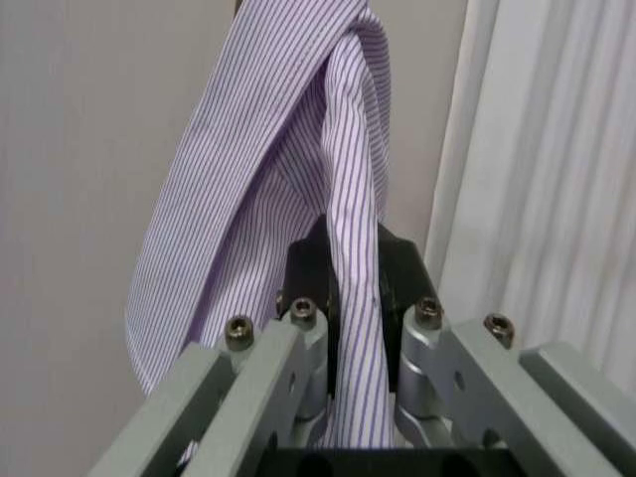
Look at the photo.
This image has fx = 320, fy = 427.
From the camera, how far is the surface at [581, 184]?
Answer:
~16.4 inches
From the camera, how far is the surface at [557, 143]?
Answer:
~17.1 inches
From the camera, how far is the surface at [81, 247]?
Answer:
~15.3 inches
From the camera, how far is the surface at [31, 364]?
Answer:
~15.0 inches
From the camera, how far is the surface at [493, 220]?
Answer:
~19.6 inches
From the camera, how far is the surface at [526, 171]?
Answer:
~18.3 inches
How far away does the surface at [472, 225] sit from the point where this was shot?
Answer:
~20.6 inches
